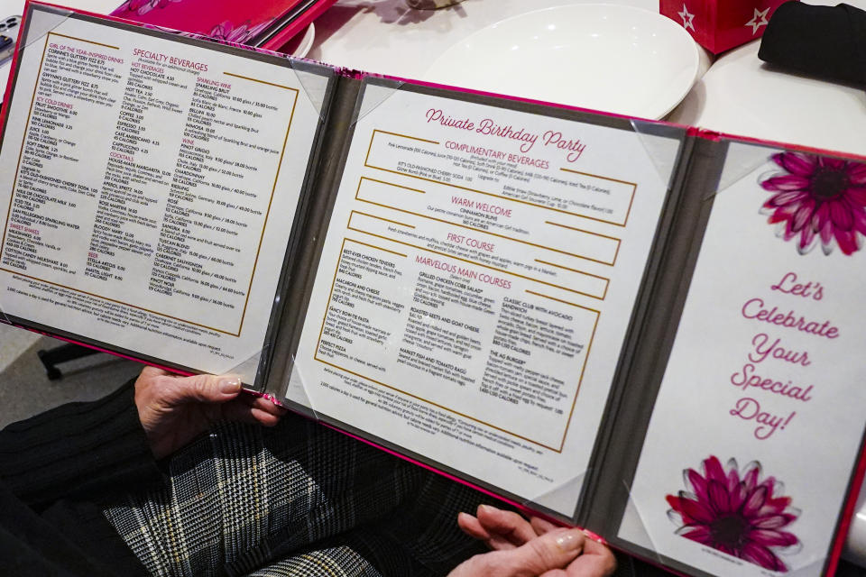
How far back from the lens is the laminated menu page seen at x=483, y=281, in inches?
Around 22.6 inches.

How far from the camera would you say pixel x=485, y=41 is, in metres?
Around 0.765 metres.

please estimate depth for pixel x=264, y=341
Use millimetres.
Around 643 millimetres.

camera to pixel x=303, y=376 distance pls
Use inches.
Around 24.7 inches.

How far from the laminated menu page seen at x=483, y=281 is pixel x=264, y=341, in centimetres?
Around 19.0 centimetres.

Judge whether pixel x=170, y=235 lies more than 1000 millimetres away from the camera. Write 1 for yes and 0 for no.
0

